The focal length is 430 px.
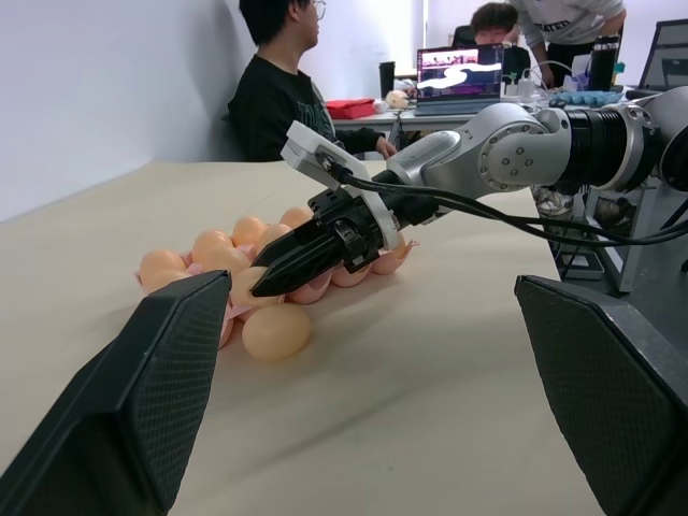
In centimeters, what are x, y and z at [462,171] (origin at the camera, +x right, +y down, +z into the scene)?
(8.6, -6.5, 31.3)

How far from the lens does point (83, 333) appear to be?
36.7 centimetres

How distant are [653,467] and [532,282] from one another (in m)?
0.046

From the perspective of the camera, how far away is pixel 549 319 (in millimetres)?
89

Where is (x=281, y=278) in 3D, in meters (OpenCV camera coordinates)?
(-0.045, 0.014, 0.301)

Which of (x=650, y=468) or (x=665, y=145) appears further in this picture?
(x=665, y=145)

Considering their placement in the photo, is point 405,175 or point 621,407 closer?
point 621,407

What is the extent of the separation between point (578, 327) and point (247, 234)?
1.108 feet

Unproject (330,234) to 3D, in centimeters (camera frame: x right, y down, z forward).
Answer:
(-1.1, -1.7, 30.5)

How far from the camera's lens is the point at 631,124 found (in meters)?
0.301

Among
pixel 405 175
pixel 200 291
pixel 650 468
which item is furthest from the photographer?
pixel 405 175

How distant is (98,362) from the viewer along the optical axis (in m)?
0.063

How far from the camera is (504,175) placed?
1.010ft

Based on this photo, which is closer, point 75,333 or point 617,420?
point 617,420

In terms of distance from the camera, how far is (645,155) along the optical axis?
0.994ft

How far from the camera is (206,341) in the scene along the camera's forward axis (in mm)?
85

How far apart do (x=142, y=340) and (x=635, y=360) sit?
0.248ft

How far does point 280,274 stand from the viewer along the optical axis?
30.0 cm

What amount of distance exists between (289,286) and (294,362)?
0.055 meters

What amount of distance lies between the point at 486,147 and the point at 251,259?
19.7 cm

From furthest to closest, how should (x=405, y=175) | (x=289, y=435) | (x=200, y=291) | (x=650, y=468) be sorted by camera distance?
(x=405, y=175) → (x=289, y=435) → (x=200, y=291) → (x=650, y=468)

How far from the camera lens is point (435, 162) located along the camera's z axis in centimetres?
31.7

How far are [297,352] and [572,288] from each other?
9.83 inches
